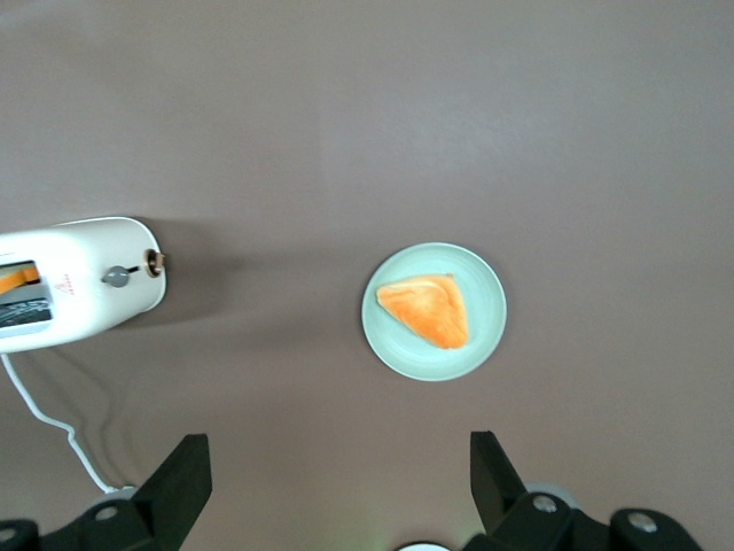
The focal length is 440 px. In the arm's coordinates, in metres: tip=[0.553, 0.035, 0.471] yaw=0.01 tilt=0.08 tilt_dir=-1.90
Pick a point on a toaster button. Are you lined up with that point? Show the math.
Toaster button: at (116, 277)
Spot straight below the gripper: (375, 247)
Gap right in the picture ≈ -0.279 m
Gap up in the picture ≈ -0.006 m
Picture right, in the arm's axes = (cos(yaw), sin(yaw)) = (cos(0.01), sin(0.01)) = (1.000, 0.010)
Picture up, in the arm's axes = (-sin(yaw), cos(yaw)) = (-0.010, 1.000)
Move = gap right * picture right + gap up * picture up = -0.279 * (1.000, 0.010) + (-0.006) * (-0.010, 1.000) = (-0.279, -0.009) m
New position = tip + move = (0.553, 0.035) + (-0.279, -0.009) = (0.274, 0.026) m
Length of the move = sqrt((-0.279)^2 + (-0.009)^2) = 0.279 m
Lined up (within 0.02 m)? 0.279 >= 0.02, so no
